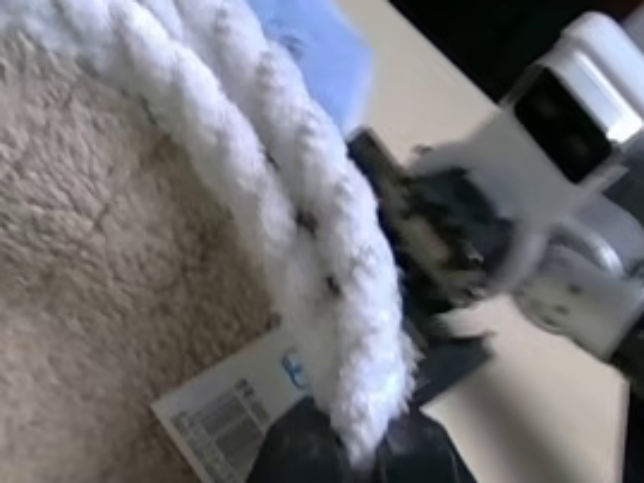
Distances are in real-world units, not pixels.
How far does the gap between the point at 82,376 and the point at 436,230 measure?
212 mm

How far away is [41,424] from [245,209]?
5.3cm

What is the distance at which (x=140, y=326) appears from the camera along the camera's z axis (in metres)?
0.163

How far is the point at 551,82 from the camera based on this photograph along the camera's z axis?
12.85 inches

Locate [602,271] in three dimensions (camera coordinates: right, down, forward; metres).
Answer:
(0.115, 0.014, 0.398)

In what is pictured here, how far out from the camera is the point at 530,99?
1.107ft

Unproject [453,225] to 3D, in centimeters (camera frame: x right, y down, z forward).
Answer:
(4.8, -0.5, 35.4)

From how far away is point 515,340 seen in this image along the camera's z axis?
56.2cm

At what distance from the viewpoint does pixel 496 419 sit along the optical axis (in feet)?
1.599

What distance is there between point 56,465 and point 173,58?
0.241ft

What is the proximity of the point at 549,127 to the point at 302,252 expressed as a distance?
0.681ft

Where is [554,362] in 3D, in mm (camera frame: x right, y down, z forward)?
(140, 75, 578)

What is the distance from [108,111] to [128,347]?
4.1cm

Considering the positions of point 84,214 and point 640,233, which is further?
point 640,233

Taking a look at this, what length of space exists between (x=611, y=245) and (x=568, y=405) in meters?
0.186

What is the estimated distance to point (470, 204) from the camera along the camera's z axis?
0.361 m

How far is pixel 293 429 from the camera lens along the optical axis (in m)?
0.131

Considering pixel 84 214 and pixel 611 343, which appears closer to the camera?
pixel 84 214

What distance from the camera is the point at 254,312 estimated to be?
0.164m

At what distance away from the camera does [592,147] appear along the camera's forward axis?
0.329 m
